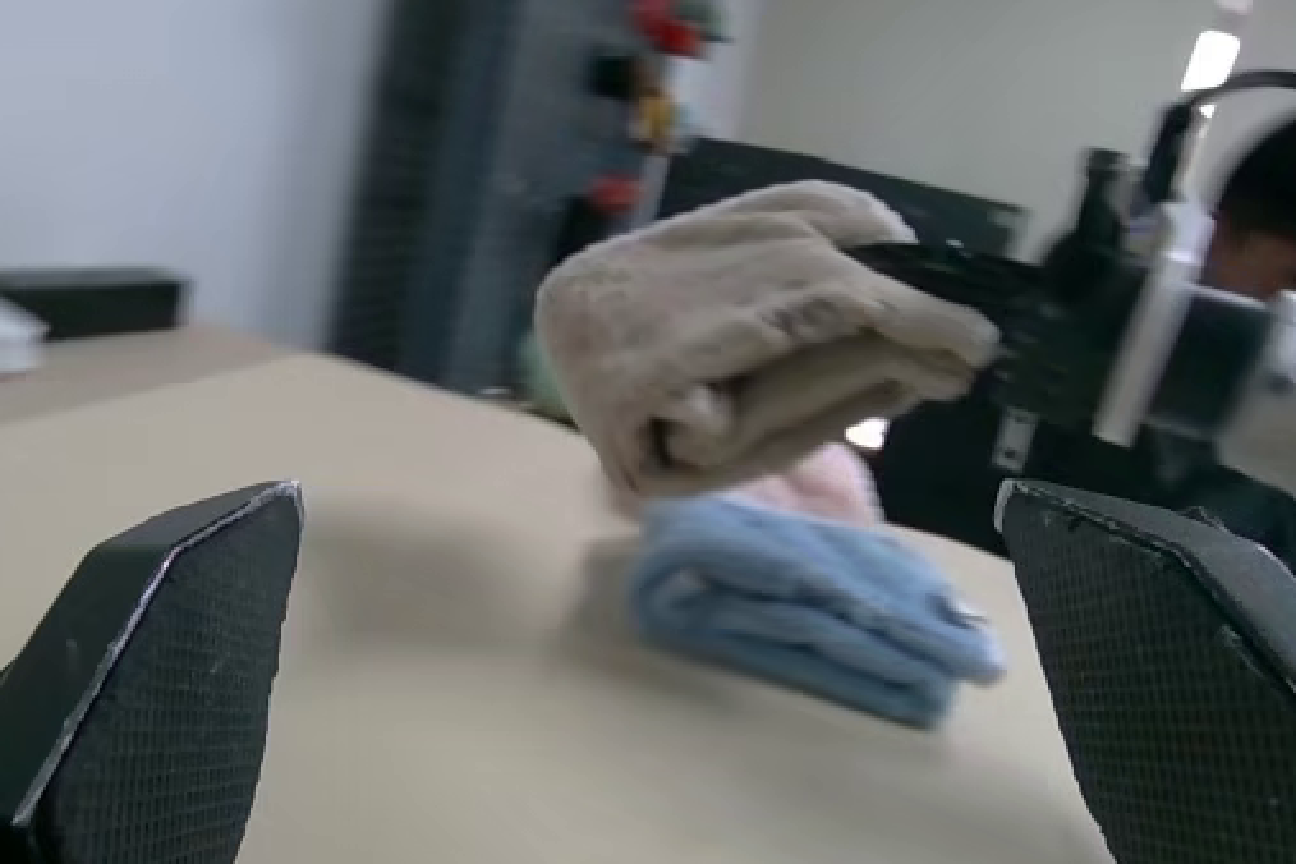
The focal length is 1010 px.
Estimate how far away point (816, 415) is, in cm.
34.5
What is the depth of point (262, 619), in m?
0.090
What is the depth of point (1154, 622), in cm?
7.5
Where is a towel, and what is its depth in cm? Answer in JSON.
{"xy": [719, 341], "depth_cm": 33.5}
